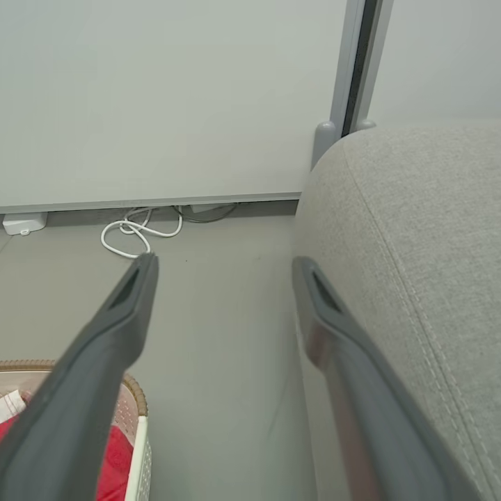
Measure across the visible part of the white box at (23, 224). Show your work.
Real size: about 9.7 cm
Edges: (3, 225), (45, 223)
Size in pixels = sqrt((45 - 3)^2 + (225 - 223)^2) = 42 px
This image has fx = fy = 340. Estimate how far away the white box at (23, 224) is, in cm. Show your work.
Distance = focal length * real size / size in pixels = 340 * 9.7 / 42 = 78.5 cm
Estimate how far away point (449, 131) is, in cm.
34.7
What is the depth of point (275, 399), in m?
0.506
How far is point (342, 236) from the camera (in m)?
0.303
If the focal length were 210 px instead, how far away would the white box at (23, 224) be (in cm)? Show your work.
Distance = focal length * real size / size in pixels = 210 * 9.7 / 42 = 48.5 cm
